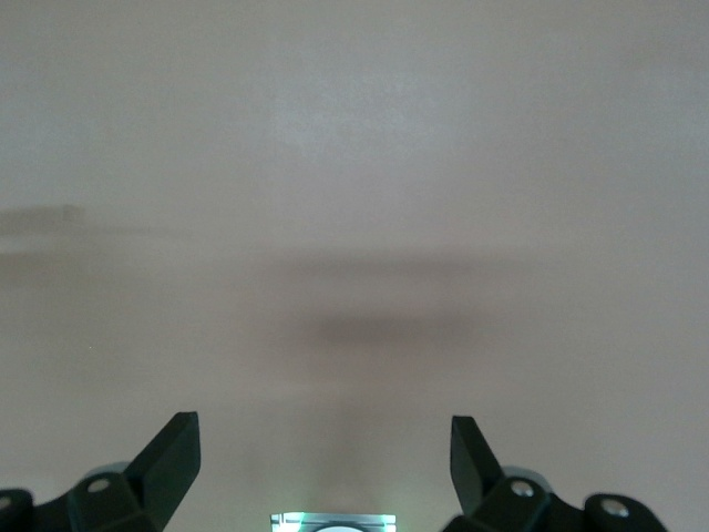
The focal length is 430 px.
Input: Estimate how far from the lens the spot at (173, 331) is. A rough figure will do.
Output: 61 cm.
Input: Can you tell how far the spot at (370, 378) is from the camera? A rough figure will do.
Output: 62 cm.
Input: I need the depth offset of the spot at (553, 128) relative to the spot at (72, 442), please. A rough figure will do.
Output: -11 cm.
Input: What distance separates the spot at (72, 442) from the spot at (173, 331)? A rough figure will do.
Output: 25 cm.
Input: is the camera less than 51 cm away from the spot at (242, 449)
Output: No.
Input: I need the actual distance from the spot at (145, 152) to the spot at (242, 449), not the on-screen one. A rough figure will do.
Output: 45 cm.
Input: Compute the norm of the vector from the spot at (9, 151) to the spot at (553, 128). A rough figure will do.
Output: 71 cm.
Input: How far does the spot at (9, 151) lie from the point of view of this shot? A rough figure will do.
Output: 56 cm.
